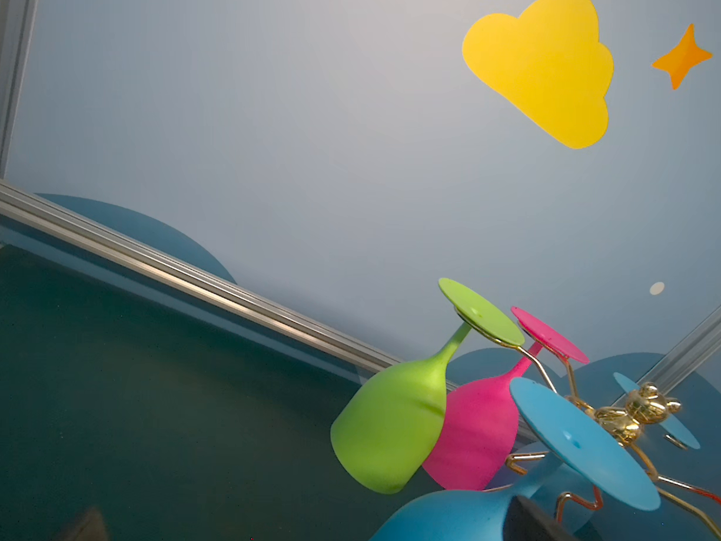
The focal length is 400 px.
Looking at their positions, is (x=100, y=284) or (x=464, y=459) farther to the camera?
(x=100, y=284)

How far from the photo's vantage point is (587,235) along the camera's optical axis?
70.2 centimetres

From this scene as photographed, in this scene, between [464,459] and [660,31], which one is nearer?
[464,459]

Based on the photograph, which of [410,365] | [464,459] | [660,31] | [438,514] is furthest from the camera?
[660,31]

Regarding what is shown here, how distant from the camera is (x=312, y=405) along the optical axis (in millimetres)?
593

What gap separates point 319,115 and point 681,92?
494 millimetres

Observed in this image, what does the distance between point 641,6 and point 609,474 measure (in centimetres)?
57.9

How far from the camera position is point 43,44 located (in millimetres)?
416

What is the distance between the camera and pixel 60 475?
0.309 meters

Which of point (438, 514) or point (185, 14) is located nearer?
point (438, 514)

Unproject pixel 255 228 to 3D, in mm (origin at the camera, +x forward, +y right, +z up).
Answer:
(569, -159, 55)

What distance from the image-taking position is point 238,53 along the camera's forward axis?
18.55 inches

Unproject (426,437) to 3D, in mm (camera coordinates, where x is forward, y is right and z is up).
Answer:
(326, 50, -127)

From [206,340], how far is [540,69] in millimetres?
569

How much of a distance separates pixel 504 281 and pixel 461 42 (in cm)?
35.3

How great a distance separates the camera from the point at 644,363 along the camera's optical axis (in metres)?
0.869

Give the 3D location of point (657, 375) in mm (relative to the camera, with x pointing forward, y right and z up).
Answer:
(870, 572, -197)

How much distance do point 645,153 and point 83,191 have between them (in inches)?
31.42

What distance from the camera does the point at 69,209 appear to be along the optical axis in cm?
47.5

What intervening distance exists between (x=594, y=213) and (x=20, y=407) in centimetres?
79.4

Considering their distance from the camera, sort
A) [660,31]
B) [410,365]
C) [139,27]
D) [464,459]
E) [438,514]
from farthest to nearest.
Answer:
[660,31], [139,27], [464,459], [410,365], [438,514]

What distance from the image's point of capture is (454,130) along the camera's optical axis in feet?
1.896

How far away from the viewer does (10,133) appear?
0.438 m
